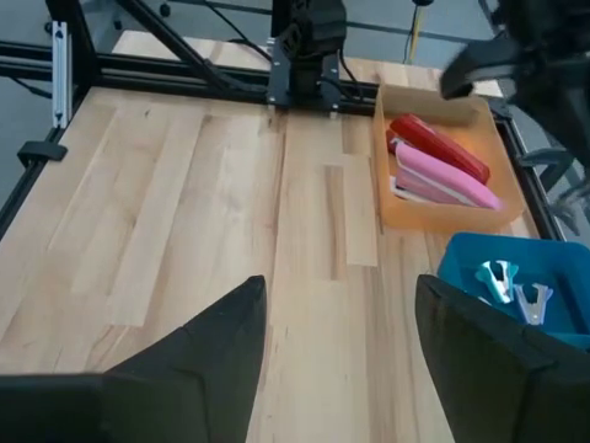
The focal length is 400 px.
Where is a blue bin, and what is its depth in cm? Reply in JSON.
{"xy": [558, 265], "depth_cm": 52.4}
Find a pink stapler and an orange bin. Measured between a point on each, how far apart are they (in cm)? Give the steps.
Pink stapler: at (435, 180), depth: about 54.7 cm
Orange bin: at (460, 117), depth: about 69.0 cm
Difference across the image: about 15.4 cm
Depth difference = 69.0 - 54.7 = 14.3 cm
Straight-line distance = sqrt(difference across the image^2 + depth difference^2) = sqrt(15.4^2 + 14.3^2) = 21.0 cm
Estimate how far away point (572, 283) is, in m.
0.513
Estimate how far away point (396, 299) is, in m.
0.498
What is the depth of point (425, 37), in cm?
276.4
